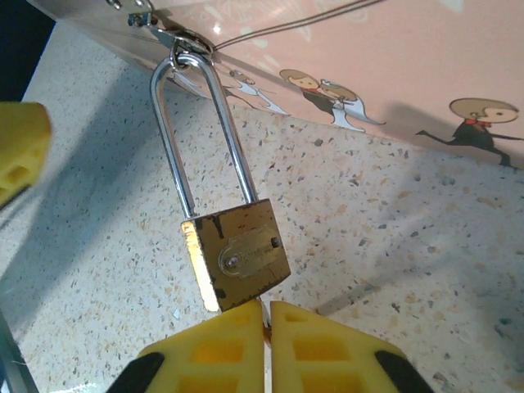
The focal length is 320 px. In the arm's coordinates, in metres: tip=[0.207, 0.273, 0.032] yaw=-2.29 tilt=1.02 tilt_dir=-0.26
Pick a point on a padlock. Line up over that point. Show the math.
Padlock: pixel (237, 254)
Where the gripper would land: (267, 318)
Error right in the image ≈ 0.000 m
Error up in the image ≈ 0.016 m
Image right, in the arm's axes = (cos(yaw), sin(yaw)) = (cos(-2.29), sin(-2.29)) = (-0.659, -0.752)
Image up, in the arm's axes = (-sin(yaw), cos(yaw)) = (0.752, -0.659)
Move = error right × image right + error up × image up = 0.000 × (-0.659, -0.752) + 0.016 × (0.752, -0.659) = (0.012, -0.011) m
New position = tip + move = (0.207, 0.273) + (0.012, -0.011) = (0.219, 0.262) m
Distance to move = √(0.012² + (-0.011)²) = 0.016 m
Lined up to begin with (within 0.02 m)? 0.016 < 0.02, so yes
